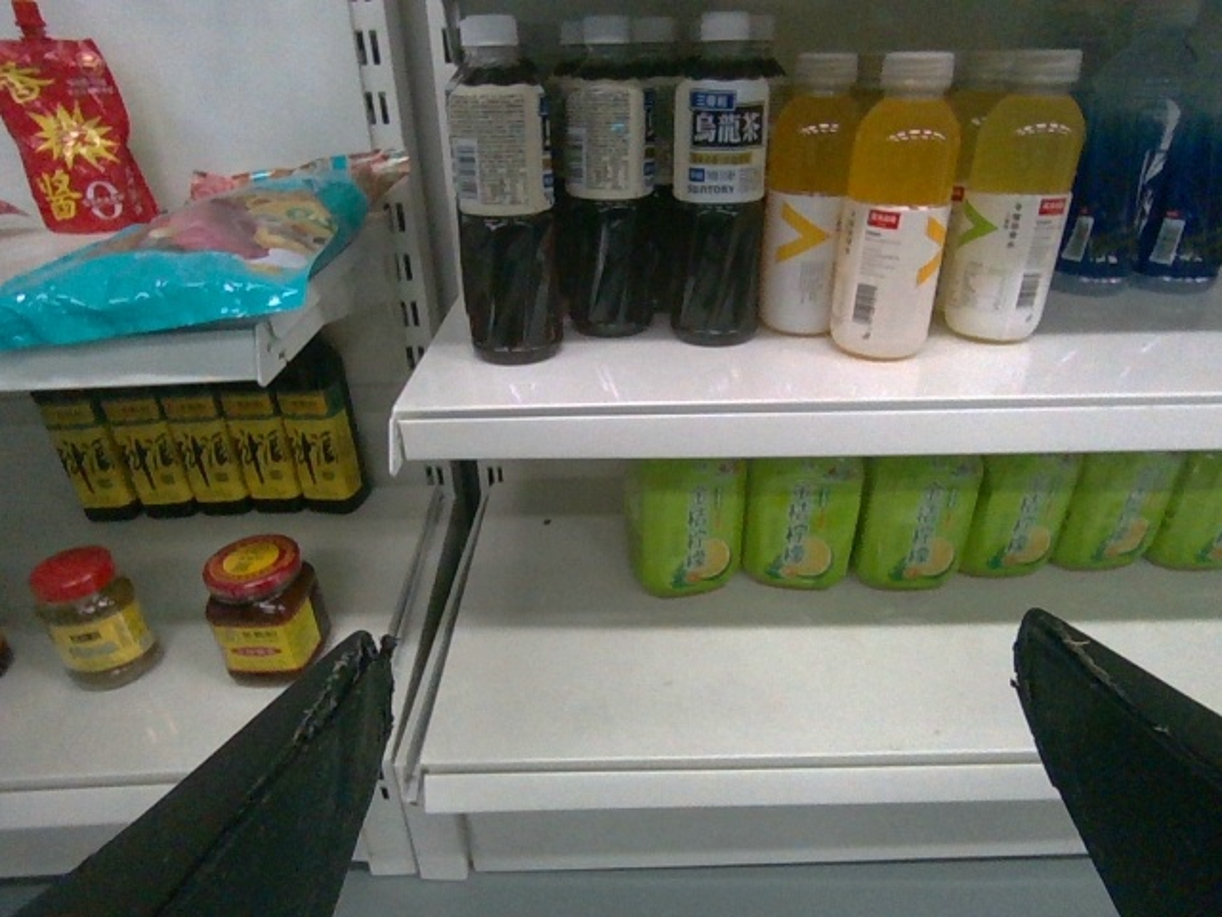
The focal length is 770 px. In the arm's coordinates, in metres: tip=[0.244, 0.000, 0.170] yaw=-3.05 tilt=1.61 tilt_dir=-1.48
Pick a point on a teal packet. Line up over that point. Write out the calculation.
Teal packet: at (172, 256)
Spot straight below the gripper: below the image
Error right in the image ≈ -0.260 m
Error up in the image ≈ 0.360 m
Image right, in the arm's axes = (cos(yaw), sin(yaw)) = (cos(-3.05), sin(-3.05)) = (-0.996, -0.091)
Image up, in the arm's axes = (-sin(yaw), cos(yaw)) = (0.091, -0.996)
Move = error right × image right + error up × image up = -0.260 × (-0.996, -0.091) + 0.360 × (0.091, -0.996) = (0.292, -0.335) m
New position = tip + move = (0.244, 0.000) + (0.292, -0.335) = (0.536, -0.335) m
Distance to move = √(0.292² + (-0.335)²) = 0.444 m
Already lined up (within 0.02 m)? 0.444 ≥ 0.02, so no
